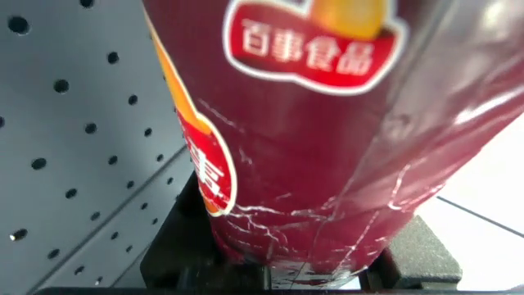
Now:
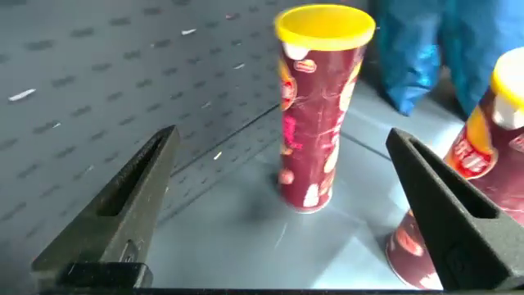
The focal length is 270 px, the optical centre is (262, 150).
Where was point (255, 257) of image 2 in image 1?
out of view
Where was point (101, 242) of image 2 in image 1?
on the gripper
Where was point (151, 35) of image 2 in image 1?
out of view
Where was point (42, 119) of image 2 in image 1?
out of view
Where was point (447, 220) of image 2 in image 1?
on the gripper
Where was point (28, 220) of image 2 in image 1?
out of view
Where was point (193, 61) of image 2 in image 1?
out of view
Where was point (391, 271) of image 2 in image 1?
out of view
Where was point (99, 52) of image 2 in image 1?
out of view
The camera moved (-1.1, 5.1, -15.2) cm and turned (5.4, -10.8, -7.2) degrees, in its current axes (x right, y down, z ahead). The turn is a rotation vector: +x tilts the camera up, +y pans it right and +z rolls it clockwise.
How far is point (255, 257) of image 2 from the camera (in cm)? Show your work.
In image 1: out of view, so can't triangulate
Depth by eye ~ 27.7 cm
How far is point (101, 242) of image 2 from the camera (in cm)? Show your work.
In image 1: it moves with the camera, so can't triangulate
Depth by eye ~ 6.8 cm
